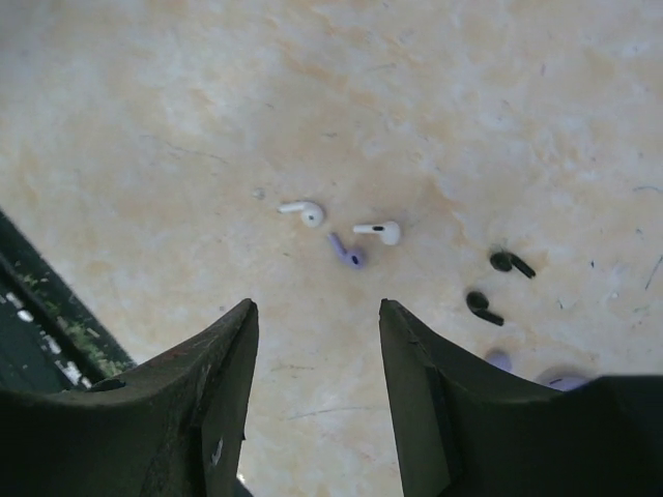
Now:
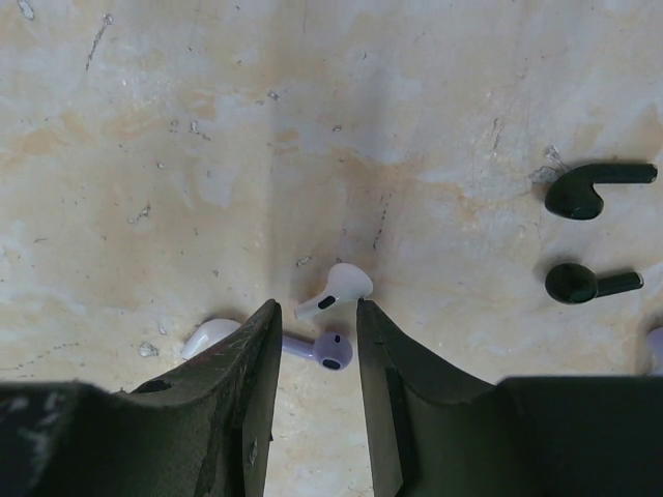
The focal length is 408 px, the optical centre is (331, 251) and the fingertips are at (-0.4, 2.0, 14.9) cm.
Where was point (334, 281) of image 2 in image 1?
[384, 225]
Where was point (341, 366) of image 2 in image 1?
[360, 264]
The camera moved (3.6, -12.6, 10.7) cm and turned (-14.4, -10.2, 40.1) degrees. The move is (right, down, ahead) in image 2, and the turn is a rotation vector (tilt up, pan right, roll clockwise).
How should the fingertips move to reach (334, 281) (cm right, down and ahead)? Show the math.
In image 1: (384, 225)
Lens distortion: small
With the camera's turn undone = (384, 225) rotated by (14.4, 10.2, -40.1) degrees = (391, 66)
Disparity in y = 66 - 281 = -215 px
Pixels from centre = 66 - 251 = -185 px
Depth = (focal length · move down - pixels from centre · move ahead) / disparity = (408 · (-12.6) - (-185) · 10.7) / (-215) = (-5140.8 - (-1979.5)) / (-215) = -3161.3 / (-215) = 14.7 cm
Right of the camera = (x - centre x) · depth / focal length = (334 - 331) · 14.7 / 408 = 0.1 cm
Down from the camera = (y - centre y) · depth / focal length = (281 - 251) · 14.7 / 408 = 1.1 cm
From the fingertips = (right, down, depth) - fingertips = (0.1, 1.1, 14.7) - (-0.4, 2.0, 14.9) = (0.5, -0.9, -0.2) cm
Between the fingers? maybe
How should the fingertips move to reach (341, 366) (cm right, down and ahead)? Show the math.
In image 1: (360, 264)
Lens distortion: small
With the camera's turn undone = (360, 264) rotated by (14.4, 10.2, -40.1) degrees = (397, 118)
Disparity in y = 118 - 366 = -248 px
Pixels from centre = 118 - 251 = -133 px
Depth = (focal length · move down - pixels from centre · move ahead) / disparity = (408 · (-12.6) - (-133) · 10.7) / (-248) = (-5140.8 - (-1423.1)) / (-248) = -3717.7 / (-248) = 15.0 cm
Right of the camera = (x - centre x) · depth / focal length = (341 - 331) · 15.0 / 408 = 0.4 cm
Down from the camera = (y - centre y) · depth / focal length = (366 - 251) · 15.0 / 408 = 4.2 cm
From the fingertips = (right, down, depth) - fingertips = (0.4, 4.2, 15.0) - (-0.4, 2.0, 14.9) = (0.8, 2.2, 0.1) cm
Between the fingers? maybe
